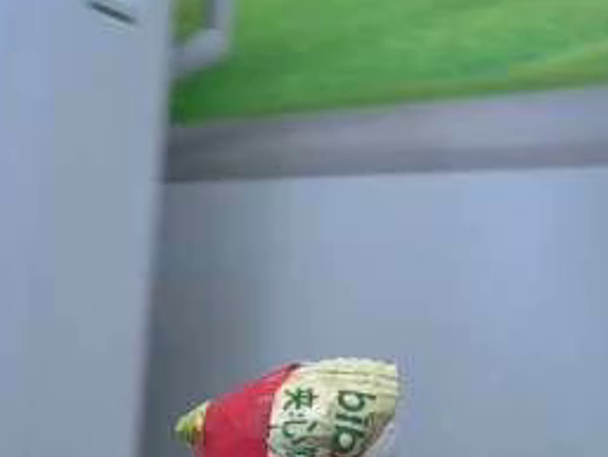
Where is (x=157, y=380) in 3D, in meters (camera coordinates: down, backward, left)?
(0.224, -1.342, 0.217)

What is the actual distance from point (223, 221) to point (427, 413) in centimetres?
40.6

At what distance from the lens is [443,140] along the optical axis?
1118 mm

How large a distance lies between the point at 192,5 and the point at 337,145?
1.101ft

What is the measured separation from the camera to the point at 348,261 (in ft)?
3.853

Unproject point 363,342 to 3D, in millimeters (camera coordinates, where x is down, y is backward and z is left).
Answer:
(142, -1146, -71)

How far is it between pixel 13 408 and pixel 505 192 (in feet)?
1.907

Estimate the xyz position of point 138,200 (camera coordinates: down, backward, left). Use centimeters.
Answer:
(-2.9, -101.1, 18.2)

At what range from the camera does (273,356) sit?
122.7cm

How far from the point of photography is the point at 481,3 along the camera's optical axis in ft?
3.644

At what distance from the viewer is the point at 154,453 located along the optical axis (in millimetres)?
1325

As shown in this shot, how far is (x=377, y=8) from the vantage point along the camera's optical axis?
119.5cm

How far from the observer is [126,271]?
996 mm

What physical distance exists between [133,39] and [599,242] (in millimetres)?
535

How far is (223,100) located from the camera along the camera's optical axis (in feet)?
4.353

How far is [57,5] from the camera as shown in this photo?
0.912m
